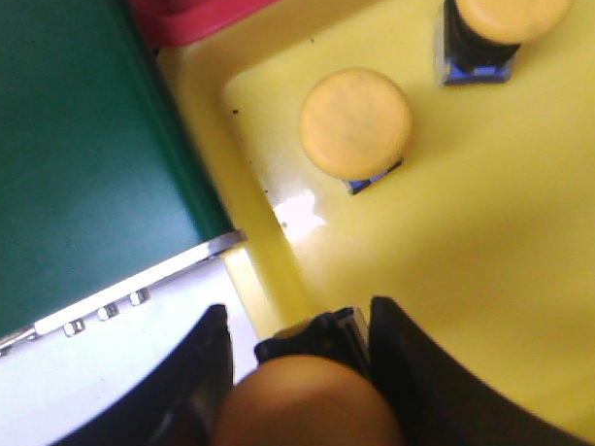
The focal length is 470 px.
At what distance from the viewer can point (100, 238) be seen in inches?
7.12

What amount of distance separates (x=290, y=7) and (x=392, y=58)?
56 mm

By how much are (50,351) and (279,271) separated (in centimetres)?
13.0

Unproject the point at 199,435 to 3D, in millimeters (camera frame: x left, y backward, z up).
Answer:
(16, -80, -35)

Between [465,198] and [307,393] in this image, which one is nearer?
[307,393]

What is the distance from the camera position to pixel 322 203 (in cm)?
23.6

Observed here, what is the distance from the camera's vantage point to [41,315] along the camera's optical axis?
0.183 meters

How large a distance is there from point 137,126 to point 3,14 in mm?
72

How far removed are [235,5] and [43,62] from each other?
3.29 inches

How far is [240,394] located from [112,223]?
0.112 m

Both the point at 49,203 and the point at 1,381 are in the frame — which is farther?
the point at 1,381

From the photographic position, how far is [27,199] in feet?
0.606

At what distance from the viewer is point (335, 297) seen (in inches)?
9.32

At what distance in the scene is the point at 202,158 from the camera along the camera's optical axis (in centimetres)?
20.1

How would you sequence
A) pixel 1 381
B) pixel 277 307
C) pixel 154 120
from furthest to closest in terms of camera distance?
pixel 1 381 → pixel 277 307 → pixel 154 120

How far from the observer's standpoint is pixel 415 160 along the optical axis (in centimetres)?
23.0

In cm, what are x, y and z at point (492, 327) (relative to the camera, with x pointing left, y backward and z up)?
(-9.3, -22.8, -5.0)

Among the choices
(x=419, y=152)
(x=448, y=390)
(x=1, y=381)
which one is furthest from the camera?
(x=1, y=381)

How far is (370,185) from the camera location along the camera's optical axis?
233mm

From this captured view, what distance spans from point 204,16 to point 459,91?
0.124 metres

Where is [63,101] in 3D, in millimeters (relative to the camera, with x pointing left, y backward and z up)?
(90, -183, 47)

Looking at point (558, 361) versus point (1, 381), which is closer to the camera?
point (558, 361)

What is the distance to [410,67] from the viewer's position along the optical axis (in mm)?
230
